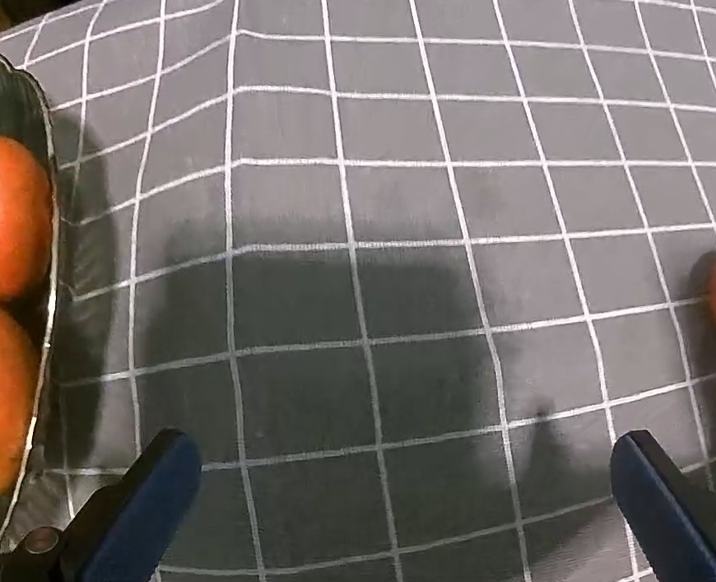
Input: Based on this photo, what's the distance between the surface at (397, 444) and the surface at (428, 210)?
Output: Best guess: 3.2 in.
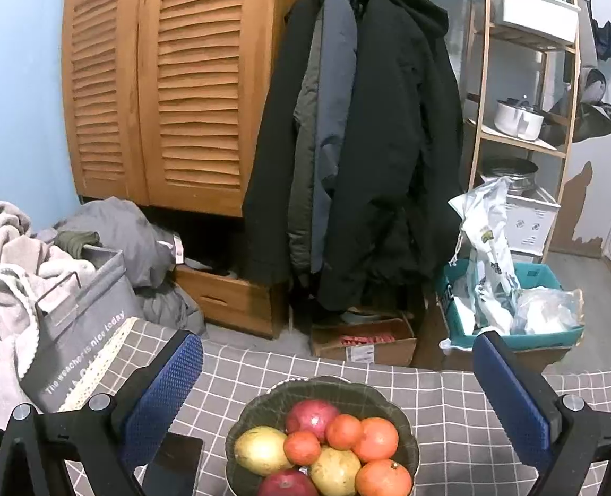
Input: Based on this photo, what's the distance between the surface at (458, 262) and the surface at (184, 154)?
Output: Best guess: 30.1 in.
